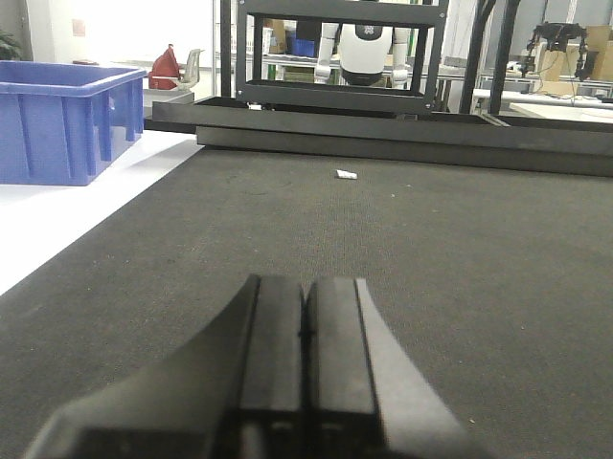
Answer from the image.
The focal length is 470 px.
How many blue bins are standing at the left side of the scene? There is one blue bin.
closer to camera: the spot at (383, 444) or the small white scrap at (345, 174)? The spot at (383, 444).
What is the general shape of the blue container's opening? Roughly rectangular.
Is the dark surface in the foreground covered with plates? No, it is not.
